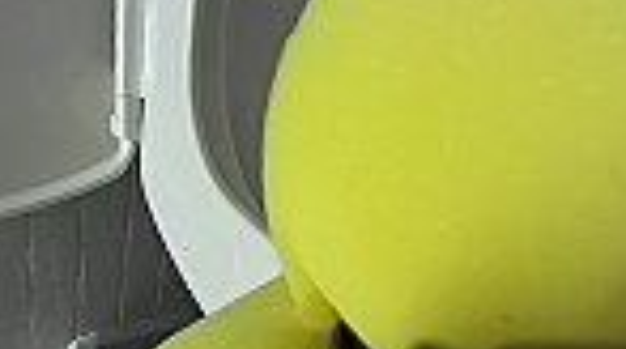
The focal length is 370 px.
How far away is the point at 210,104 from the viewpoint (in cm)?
27.5

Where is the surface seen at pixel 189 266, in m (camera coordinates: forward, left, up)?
(0.272, 0.091, -0.067)

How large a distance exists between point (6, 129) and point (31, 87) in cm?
4.0

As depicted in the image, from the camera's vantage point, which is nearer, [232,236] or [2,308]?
[232,236]

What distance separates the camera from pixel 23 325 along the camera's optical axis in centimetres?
64.9

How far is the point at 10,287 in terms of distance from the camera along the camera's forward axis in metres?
0.604

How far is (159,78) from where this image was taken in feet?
0.945

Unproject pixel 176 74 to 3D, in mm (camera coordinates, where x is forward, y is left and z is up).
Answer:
(273, 101, 74)

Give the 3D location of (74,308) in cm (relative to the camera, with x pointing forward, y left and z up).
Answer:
(69.6, 45.1, -25.4)

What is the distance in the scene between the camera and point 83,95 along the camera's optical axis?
30.7cm

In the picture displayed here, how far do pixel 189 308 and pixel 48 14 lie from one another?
0.765m

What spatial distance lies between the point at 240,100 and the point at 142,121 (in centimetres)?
9.9

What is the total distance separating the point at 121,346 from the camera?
2.528 feet

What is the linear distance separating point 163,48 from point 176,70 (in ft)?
0.075

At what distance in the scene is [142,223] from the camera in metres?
0.704

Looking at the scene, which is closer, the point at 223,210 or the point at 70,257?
the point at 223,210

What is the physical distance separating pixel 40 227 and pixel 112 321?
282 mm

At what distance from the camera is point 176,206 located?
0.940ft

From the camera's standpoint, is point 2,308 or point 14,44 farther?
point 2,308

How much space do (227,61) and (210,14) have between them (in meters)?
0.034

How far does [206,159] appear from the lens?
26.3cm
